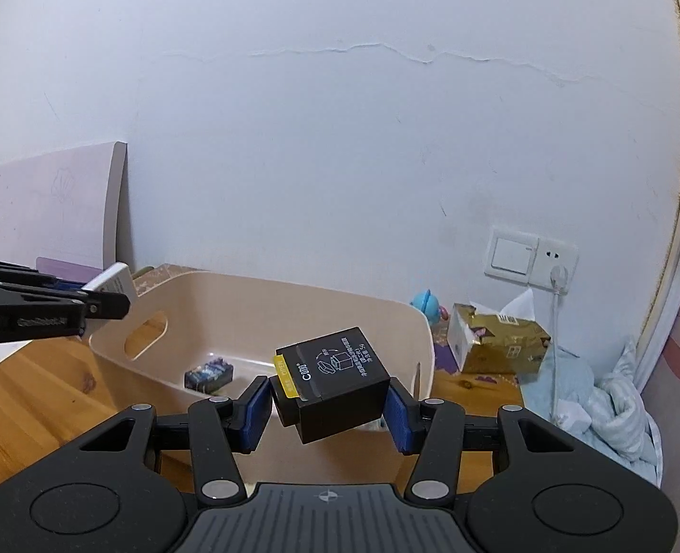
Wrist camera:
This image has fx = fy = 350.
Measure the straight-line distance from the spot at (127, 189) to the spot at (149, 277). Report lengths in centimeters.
24.0cm
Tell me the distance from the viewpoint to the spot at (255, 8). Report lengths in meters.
0.526m
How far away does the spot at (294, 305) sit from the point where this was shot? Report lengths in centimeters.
40.7cm
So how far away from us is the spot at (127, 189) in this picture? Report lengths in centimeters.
72.4cm
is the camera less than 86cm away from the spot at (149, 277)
yep
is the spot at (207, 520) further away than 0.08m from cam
nope
